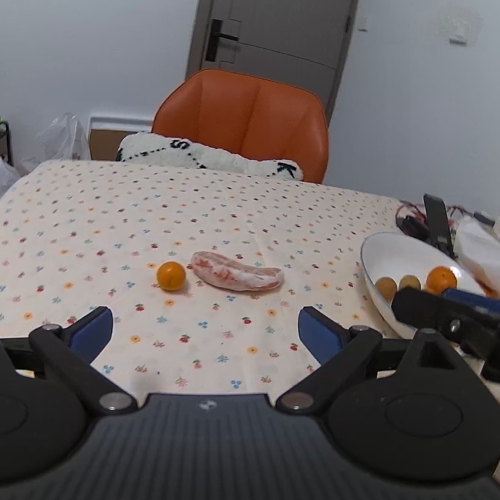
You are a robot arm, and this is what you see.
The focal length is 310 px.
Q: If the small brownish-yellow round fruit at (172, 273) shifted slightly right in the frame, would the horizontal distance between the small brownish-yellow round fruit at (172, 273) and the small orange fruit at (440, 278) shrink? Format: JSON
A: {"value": "yes"}
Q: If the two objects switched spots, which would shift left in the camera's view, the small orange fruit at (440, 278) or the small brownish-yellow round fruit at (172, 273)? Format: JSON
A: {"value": "the small orange fruit"}
